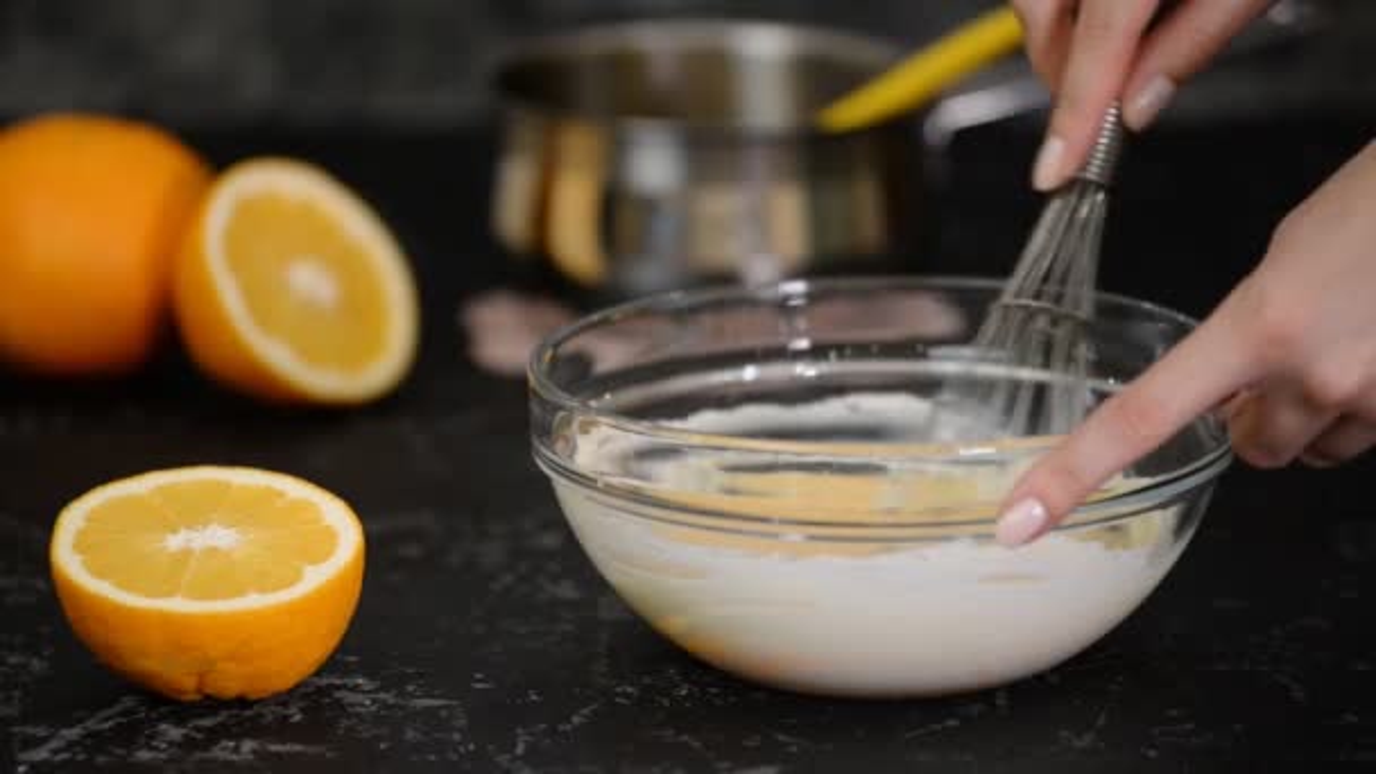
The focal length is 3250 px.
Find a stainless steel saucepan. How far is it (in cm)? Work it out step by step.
Pixel: (716, 150)
Edge pixels: (499, 170), (1306, 28)
Size in the image = sqrt((1306 - 499)**2 + (170 - 28)**2) = 819 px
Actual size ~ 28.8 cm
Distance from the camera = focal length * actual size / size in the image = 3250 * 28.8 / 819 = 114.3 cm
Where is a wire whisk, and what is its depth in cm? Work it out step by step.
Pixel: (1042, 317)
Edge pixels: (996, 435), (1119, 109)
Size in the image = sqrt((1119 - 996)**2 + (435 - 109)**2) = 348 px
Actual size ~ 9.7 cm
Distance from the camera = focal length * actual size / size in the image = 3250 * 9.7 / 348 = 90.6 cm
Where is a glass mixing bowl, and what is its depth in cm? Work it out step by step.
Pixel: (849, 483)
Edge pixels: (537, 428), (1189, 537)
Size in the image = sqrt((1189 - 537)**2 + (537 - 428)**2) = 661 px
Actual size ~ 16.8 cm
Distance from the camera = focal length * actual size / size in the image = 3250 * 16.8 / 661 = 82.6 cm
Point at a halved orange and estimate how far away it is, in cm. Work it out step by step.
Pixel: (209, 578)
Edge pixels: (53, 573), (360, 585)
Size in the image = sqrt((360 - 53)**2 + (585 - 573)**2) = 307 px
Actual size ~ 7.9 cm
Distance from the camera = focal length * actual size / size in the image = 3250 * 7.9 / 307 = 83.6 cm
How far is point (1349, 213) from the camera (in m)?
0.791
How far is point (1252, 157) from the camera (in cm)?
140.9
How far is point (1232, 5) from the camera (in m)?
0.890
